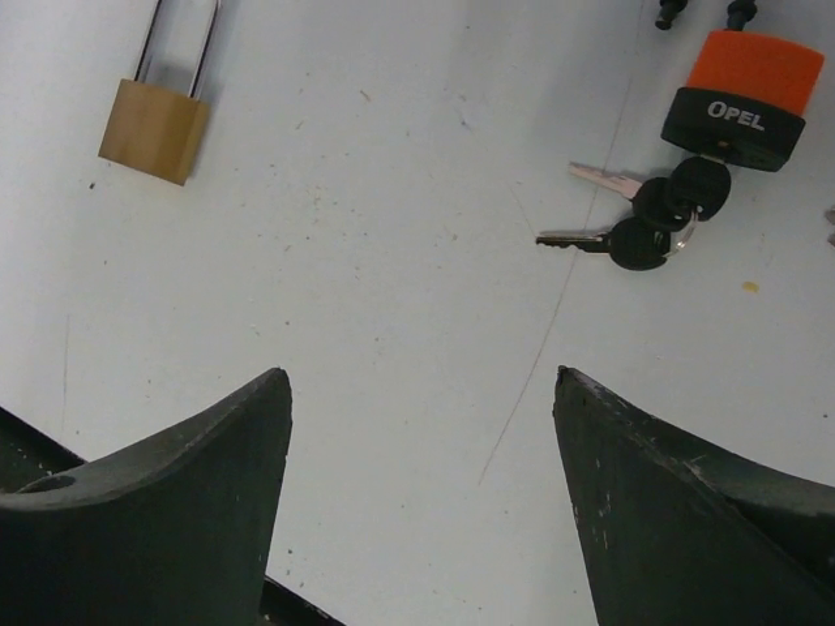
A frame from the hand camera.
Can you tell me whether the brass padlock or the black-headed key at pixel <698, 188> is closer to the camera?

The black-headed key.

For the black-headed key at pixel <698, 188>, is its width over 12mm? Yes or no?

Yes

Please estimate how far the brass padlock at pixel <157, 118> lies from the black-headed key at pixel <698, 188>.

Looks like 263mm.

